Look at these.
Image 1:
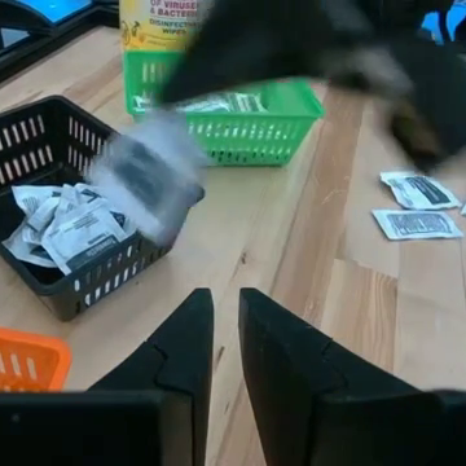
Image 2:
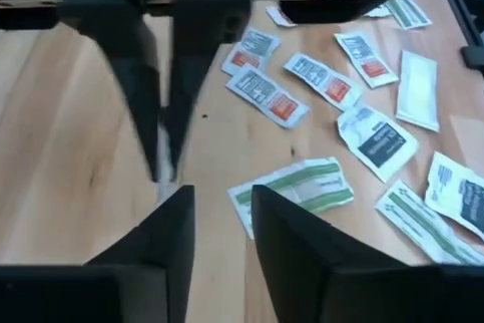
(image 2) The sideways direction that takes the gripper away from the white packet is left.
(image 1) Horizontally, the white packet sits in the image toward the right.
